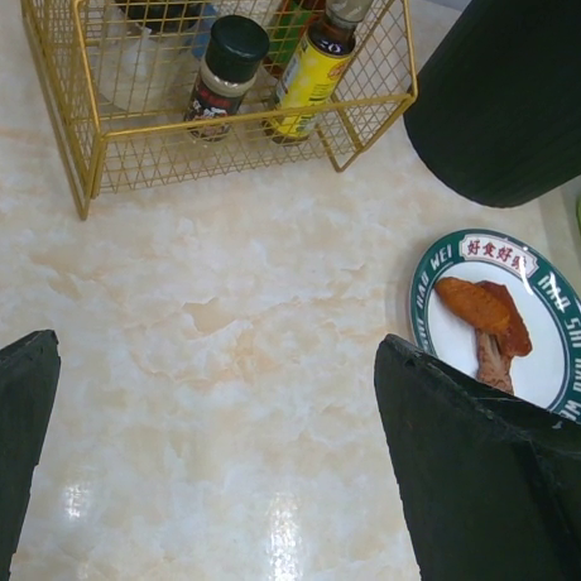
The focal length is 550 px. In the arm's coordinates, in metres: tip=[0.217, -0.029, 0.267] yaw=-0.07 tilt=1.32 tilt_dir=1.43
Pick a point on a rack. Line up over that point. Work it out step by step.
Rack: at (118, 68)
Going straight down, the gripper lands at: (110, 459)
Offset right in the picture ≈ -0.024 m
Offset up in the picture ≈ 0.275 m
Picture right, in the arm's axes = (cos(yaw), sin(yaw)) = (cos(-0.07), sin(-0.07)) = (0.998, -0.070)
Picture up, in the arm's axes = (-sin(yaw), cos(yaw)) = (0.070, 0.998)
Move = offset right × picture right + offset up × picture up = -0.024 × (0.998, -0.070) + 0.275 × (0.070, 0.998) = (-0.005, 0.276) m
Target = tip + move = (0.217, -0.029) + (-0.005, 0.276) = (0.212, 0.247) m
Length of the move = √((-0.005)² + 0.276²) = 0.276 m
Lined up to begin with (within 0.02 m)? 0.276 ≥ 0.02, so no
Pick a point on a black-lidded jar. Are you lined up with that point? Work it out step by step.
Black-lidded jar: at (236, 49)
Going straight down, the gripper lands at: (110, 459)
Offset right in the picture ≈ 0.047 m
Offset up in the picture ≈ 0.241 m
Picture right, in the arm's axes = (cos(yaw), sin(yaw)) = (cos(-0.07), sin(-0.07)) = (0.998, -0.070)
Picture up, in the arm's axes = (-sin(yaw), cos(yaw)) = (0.070, 0.998)
Move = offset right × picture right + offset up × picture up = 0.047 × (0.998, -0.070) + 0.241 × (0.070, 0.998) = (0.064, 0.237) m
Target = tip + move = (0.217, -0.029) + (0.064, 0.237) = (0.281, 0.208) m
Length of the move = √(0.064² + 0.237²) = 0.245 m
Lined up (within 0.02 m)? 0.245 ≥ 0.02, so no
